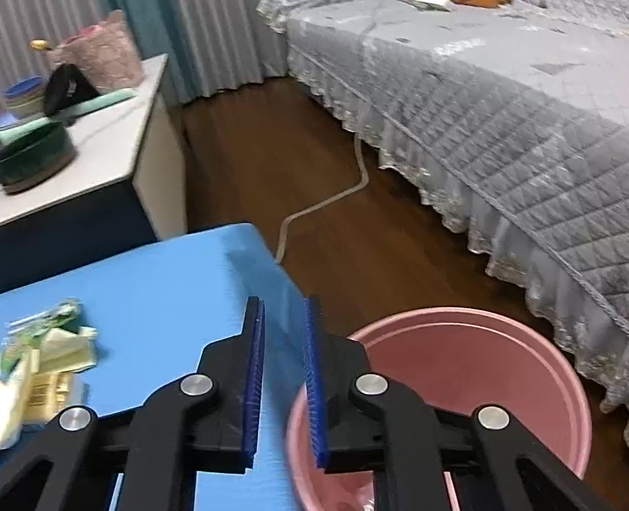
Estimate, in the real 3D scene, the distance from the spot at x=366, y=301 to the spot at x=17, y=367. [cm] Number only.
62.6

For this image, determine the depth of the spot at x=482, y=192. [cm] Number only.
64.1

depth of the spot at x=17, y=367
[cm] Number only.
28.6

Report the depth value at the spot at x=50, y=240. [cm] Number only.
43.2

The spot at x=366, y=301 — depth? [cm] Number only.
78.5

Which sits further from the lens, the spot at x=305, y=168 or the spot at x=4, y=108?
spot at x=4, y=108

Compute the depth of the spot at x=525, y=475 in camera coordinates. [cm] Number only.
5.8

